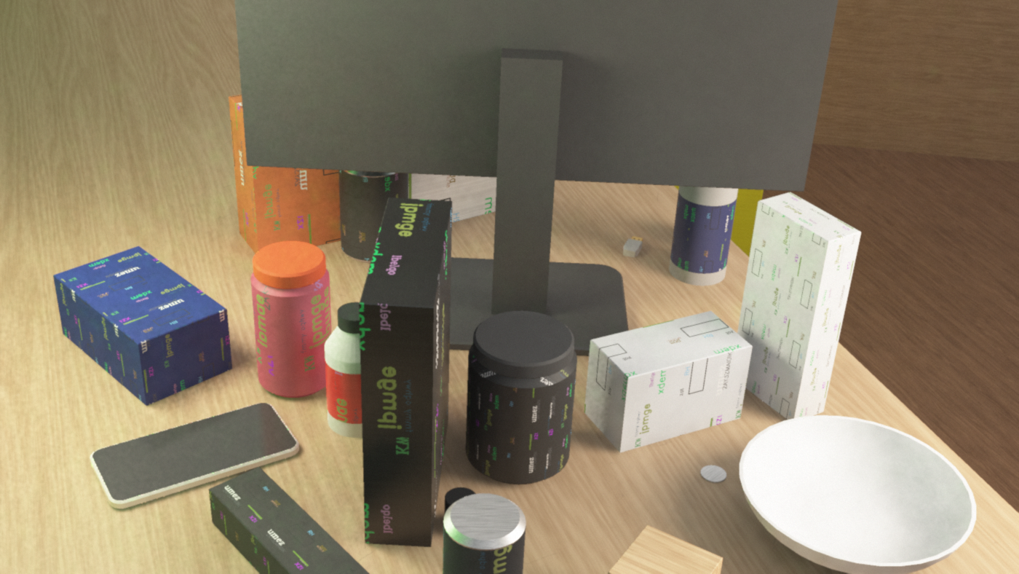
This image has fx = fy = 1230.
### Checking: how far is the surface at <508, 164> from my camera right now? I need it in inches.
about 45.5 inches

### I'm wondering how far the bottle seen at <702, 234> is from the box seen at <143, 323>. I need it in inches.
about 22.5 inches

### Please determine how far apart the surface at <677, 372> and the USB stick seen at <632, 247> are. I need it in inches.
about 13.4 inches

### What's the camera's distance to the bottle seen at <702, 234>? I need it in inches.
about 51.0 inches

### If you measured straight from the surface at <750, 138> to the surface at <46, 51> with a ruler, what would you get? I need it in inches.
about 46.0 inches

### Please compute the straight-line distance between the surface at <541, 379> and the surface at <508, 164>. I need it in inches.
about 10.3 inches

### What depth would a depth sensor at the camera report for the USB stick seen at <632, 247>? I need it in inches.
about 54.2 inches

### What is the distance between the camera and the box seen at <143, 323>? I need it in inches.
about 43.1 inches

